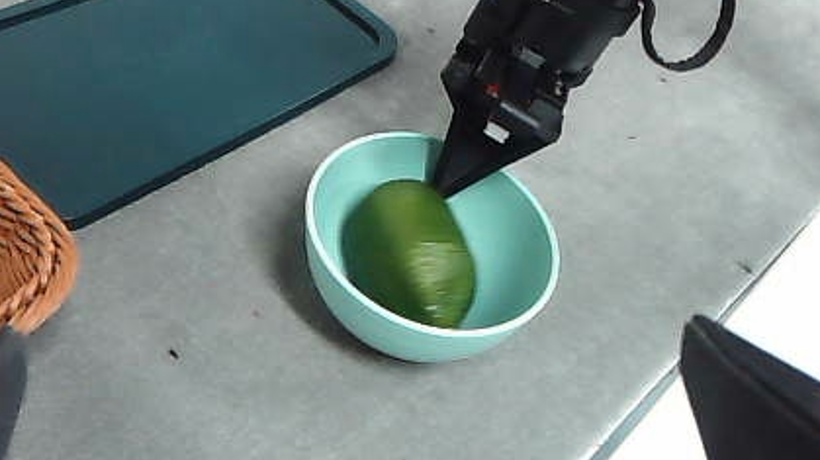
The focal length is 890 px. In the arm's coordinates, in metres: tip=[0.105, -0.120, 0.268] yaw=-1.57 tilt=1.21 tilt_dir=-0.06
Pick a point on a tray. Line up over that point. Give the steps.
Tray: at (151, 63)
Where the gripper would land: below the image
Offset right in the image ≈ -0.088 m
Offset up in the image ≈ 0.354 m
Image right, in the arm's axes = (cos(yaw), sin(yaw)) = (cos(-1.57), sin(-1.57)) = (0.001, -1.000)
Image up, in the arm's axes = (-sin(yaw), cos(yaw)) = (1.000, 0.001)
Move = offset right * image right + offset up * image up = -0.088 * (0.001, -1.000) + 0.354 * (1.000, 0.001) = (0.354, 0.088) m
New position = tip + move = (0.105, -0.120) + (0.354, 0.088) = (0.459, -0.032) m
Distance to move = sqrt(0.354^2 + 0.088^2) = 0.365 m
Lined up before the move (within 0.02 m)? 0.365 >= 0.02, so no
